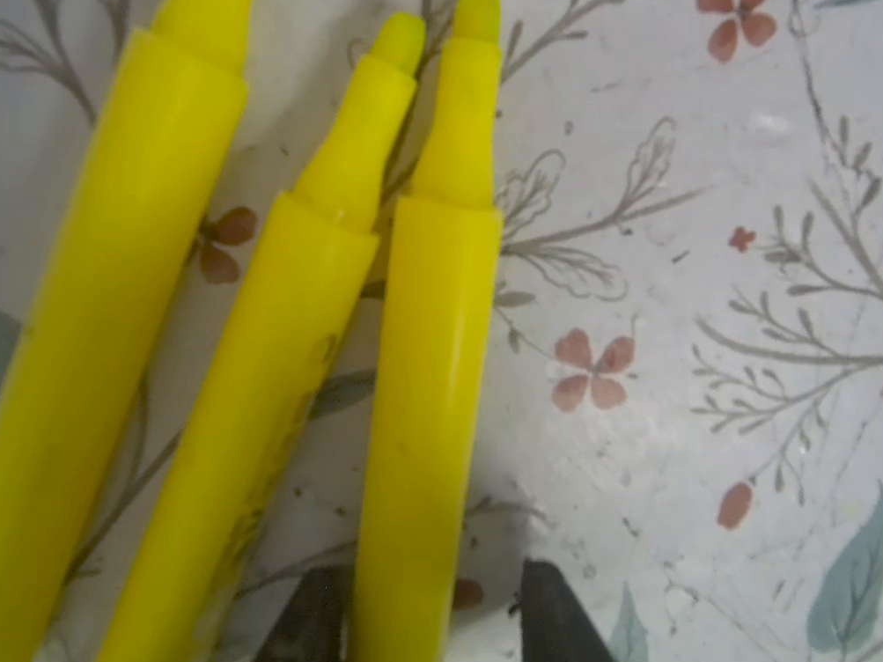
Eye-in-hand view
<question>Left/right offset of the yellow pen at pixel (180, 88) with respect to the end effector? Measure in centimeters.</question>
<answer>About 3.2 centimeters to the left.</answer>
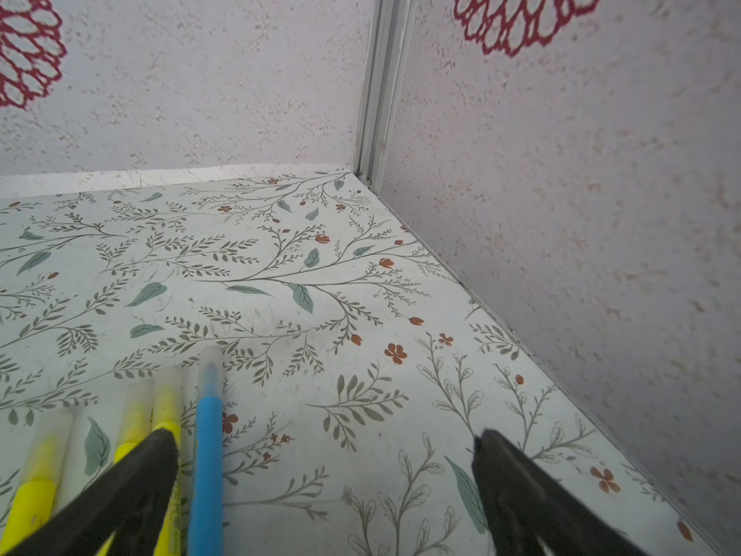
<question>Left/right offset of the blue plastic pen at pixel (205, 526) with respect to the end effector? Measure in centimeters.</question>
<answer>About 5.7 centimeters to the left.</answer>
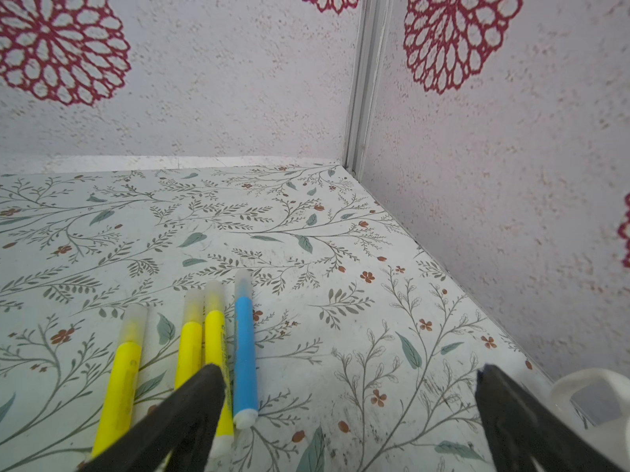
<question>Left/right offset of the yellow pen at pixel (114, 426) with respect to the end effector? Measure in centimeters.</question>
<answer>About 14.0 centimeters to the left.</answer>
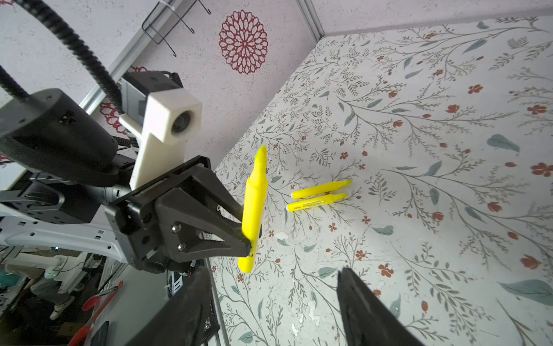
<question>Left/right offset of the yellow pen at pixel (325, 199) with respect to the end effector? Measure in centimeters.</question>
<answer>About 9.1 centimeters to the right.</answer>
